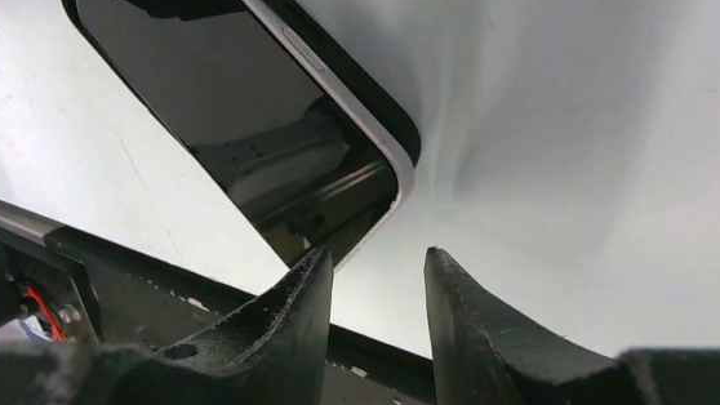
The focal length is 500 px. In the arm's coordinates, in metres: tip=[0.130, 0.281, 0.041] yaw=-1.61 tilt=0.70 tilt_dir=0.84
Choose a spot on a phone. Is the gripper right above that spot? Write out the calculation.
Phone: at (312, 150)
Going straight down, the gripper lands at: (415, 216)
Gap right in the image ~ -0.029 m
Gap up in the image ~ 0.023 m
Image right, in the arm's axes = (cos(yaw), sin(yaw)) = (cos(-1.61), sin(-1.61)) = (-0.039, -0.999)
Image up, in the arm's axes = (-sin(yaw), cos(yaw)) = (0.999, -0.039)
Move = gap right * image right + gap up * image up = -0.029 * (-0.039, -0.999) + 0.023 * (0.999, -0.039) = (0.024, 0.028) m
Goal = tip + move = (0.130, 0.281) + (0.024, 0.028) = (0.154, 0.309) m
Length of the move = sqrt(0.024**2 + 0.028**2) = 0.037 m
Lined up (within 0.02 m)? 0.037 >= 0.02, so no
